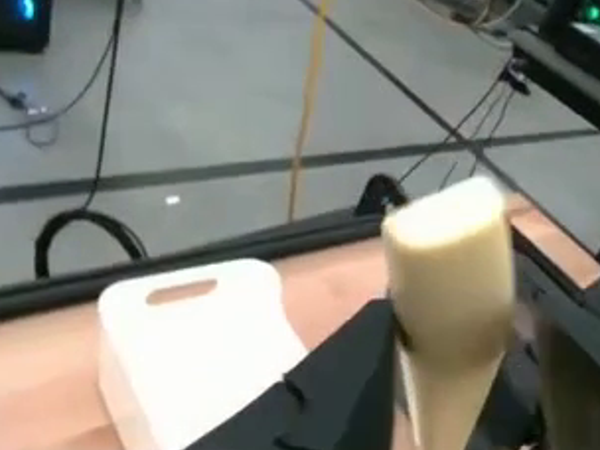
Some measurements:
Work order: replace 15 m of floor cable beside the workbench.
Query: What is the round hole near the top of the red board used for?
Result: The board is white rather than red, and its opening is a long slot rather than a round hole, which looks like a place to grip it.
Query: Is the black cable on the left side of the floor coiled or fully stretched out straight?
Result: Part of it is looped into a coil near the table edge.
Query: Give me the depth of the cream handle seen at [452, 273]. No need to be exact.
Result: ~0.1 metres
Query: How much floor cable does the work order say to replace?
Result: The work order says to replace 15 m of floor cable.
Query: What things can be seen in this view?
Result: There is a white board with a slot cut in it, a cream-coloured object with a flat end, black gripper parts, a wooden-looking tabletop with a black edge, a grey floor, and several cables.
